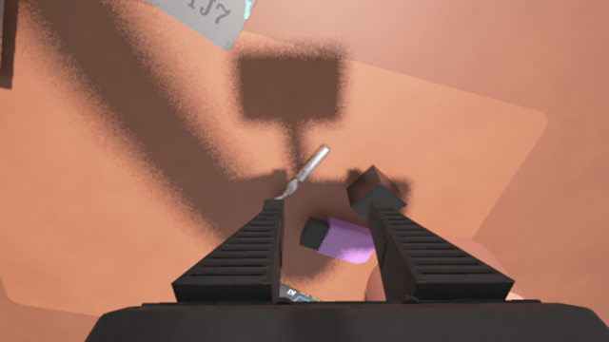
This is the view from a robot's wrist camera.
(1) Estimate the camera's range to the plug at (338, 239).
Solution: 211 mm
(2) Which lies at a shorter distance from the camera: pixel (82, 43) or pixel (108, 143)?
Solution: pixel (82, 43)
(3) For my depth test, please say which of pixel (168, 158) and pixel (150, 37) is the farther object.
Solution: pixel (168, 158)
